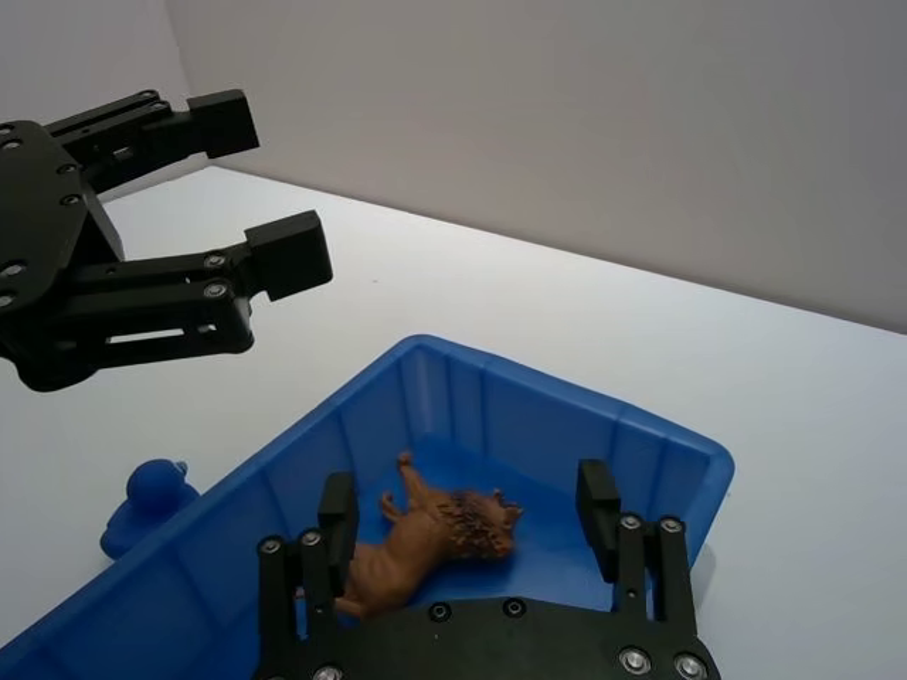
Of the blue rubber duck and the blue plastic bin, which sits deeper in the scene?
the blue rubber duck

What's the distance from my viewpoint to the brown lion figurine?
0.260 metres

